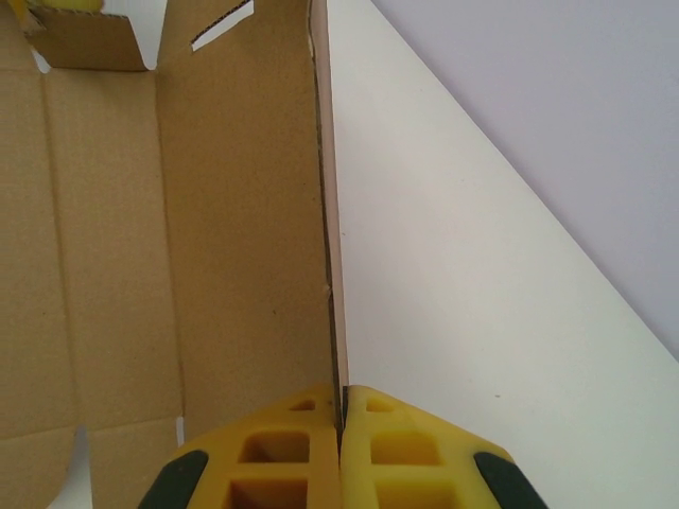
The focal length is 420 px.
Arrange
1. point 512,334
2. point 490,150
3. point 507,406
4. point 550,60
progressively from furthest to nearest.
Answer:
1. point 490,150
2. point 550,60
3. point 512,334
4. point 507,406

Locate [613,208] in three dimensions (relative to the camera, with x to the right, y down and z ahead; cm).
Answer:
(31.1, -5.2, 47.0)

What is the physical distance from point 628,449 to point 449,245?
9.65 inches

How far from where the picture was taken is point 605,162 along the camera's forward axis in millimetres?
456

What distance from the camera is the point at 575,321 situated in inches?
16.77

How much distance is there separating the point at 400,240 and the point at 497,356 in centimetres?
12.8

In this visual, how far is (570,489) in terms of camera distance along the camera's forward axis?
0.318m

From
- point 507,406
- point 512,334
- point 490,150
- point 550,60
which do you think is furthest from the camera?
point 490,150

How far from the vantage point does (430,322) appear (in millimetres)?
329

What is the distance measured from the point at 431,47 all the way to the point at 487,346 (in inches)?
15.35

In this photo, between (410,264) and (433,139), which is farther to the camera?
(433,139)

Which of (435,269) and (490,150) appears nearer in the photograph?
(435,269)

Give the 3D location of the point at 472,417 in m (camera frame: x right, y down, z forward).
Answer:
(0.097, 0.121, 0.306)

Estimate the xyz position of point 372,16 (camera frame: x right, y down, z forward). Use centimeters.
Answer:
(4.0, -30.5, 52.9)

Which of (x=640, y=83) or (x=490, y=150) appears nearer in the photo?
(x=640, y=83)

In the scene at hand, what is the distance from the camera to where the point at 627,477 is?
0.354 meters

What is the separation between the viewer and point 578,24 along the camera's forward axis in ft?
1.368

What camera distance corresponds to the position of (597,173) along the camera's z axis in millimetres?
465

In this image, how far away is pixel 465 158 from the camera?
472mm

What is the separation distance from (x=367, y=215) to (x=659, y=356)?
0.393m

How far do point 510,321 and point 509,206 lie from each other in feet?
0.500

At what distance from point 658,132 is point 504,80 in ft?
0.555

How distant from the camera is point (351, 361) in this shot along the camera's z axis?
27.9cm
